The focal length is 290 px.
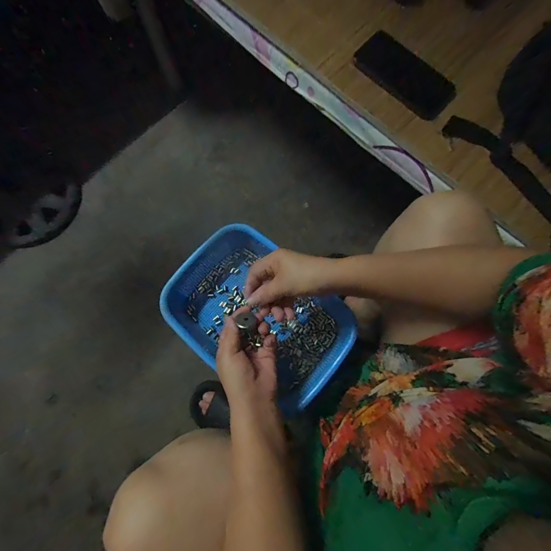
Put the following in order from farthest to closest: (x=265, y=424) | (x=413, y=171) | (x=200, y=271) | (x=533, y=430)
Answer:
(x=200, y=271) → (x=413, y=171) → (x=265, y=424) → (x=533, y=430)

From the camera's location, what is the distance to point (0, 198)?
2.563 ft

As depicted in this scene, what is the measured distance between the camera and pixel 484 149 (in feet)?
1.468

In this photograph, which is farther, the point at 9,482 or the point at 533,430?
the point at 9,482

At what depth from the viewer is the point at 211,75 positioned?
2.740 ft

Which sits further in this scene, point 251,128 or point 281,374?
point 251,128

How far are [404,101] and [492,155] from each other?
0.160 meters

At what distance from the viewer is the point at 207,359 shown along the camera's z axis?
0.442m

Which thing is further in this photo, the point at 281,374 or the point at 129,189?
the point at 129,189

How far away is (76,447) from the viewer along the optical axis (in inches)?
30.61

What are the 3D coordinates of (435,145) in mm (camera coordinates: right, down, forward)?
(257, -209, 465)

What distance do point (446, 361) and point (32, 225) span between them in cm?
106.9

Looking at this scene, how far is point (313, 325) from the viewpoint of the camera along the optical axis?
0.513 metres

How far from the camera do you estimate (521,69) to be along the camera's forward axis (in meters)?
0.451

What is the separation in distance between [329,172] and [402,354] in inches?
21.13

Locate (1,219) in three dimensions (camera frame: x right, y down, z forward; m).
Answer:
(-0.751, -0.153, 0.794)

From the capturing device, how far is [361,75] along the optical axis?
49.1 cm

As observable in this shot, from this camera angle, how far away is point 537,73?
43.4cm

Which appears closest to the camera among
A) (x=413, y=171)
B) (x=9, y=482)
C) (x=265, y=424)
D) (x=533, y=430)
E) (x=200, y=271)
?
(x=533, y=430)

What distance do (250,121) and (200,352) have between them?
72.0 centimetres

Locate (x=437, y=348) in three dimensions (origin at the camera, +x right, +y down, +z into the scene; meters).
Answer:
(0.229, 0.103, 0.409)

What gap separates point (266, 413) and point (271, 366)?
0.063 metres

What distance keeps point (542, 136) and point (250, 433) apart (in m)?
0.660
